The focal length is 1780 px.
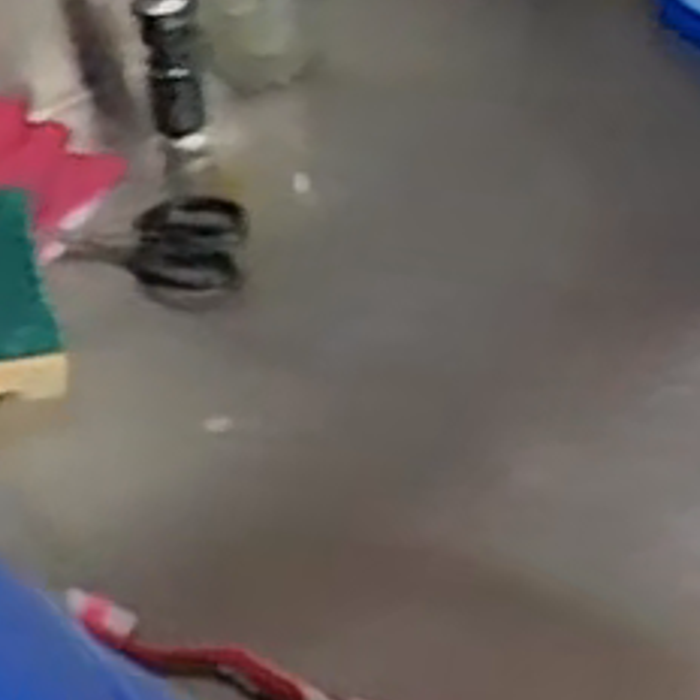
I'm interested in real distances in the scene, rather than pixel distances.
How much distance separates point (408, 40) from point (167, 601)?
38.4 centimetres

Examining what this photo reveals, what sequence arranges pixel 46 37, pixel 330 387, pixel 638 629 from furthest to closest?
pixel 46 37 > pixel 330 387 > pixel 638 629

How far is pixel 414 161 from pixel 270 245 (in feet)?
0.305

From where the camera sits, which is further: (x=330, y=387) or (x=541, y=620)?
(x=330, y=387)

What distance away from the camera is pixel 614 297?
0.862m

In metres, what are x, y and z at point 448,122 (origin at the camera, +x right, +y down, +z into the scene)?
(0.051, -0.120, 0.932)

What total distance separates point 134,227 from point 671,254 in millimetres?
267

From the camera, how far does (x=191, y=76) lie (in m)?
0.897

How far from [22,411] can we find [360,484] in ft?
0.559

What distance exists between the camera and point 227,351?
84.7cm

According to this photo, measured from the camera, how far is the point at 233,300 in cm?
86.5

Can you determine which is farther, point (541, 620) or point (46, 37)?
point (46, 37)

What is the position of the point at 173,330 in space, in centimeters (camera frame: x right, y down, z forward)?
(-8.6, -1.0, 86.0)

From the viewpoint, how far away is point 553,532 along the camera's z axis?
77.4 centimetres

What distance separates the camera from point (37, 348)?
0.824m

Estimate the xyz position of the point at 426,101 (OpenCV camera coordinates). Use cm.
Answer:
(4.1, -13.2, 94.1)

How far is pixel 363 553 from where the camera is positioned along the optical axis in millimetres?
753

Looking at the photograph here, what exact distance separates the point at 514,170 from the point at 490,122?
35 mm

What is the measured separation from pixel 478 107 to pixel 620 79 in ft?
0.269

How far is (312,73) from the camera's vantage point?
3.092 ft

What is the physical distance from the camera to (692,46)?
965 millimetres

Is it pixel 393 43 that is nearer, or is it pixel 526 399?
pixel 526 399

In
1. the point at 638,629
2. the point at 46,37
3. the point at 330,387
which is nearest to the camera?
the point at 638,629
